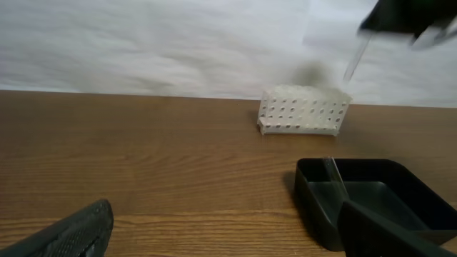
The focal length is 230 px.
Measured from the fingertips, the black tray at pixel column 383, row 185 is 15.6 inches away.
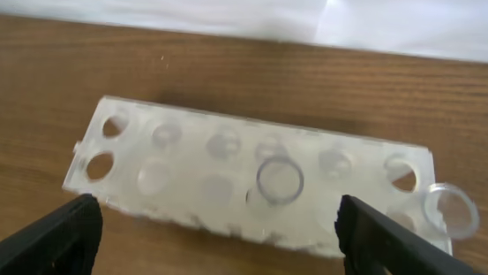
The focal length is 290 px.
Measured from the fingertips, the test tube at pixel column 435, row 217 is 4.1 inches away.
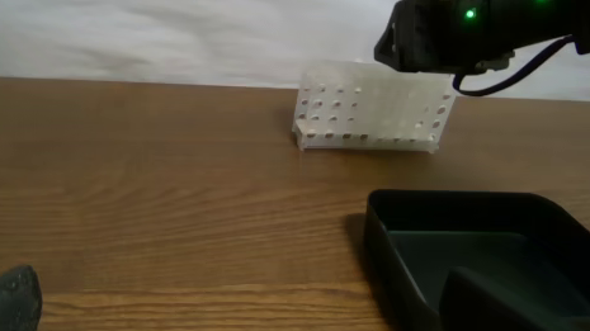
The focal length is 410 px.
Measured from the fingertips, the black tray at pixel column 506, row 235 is 15.4 inches away.
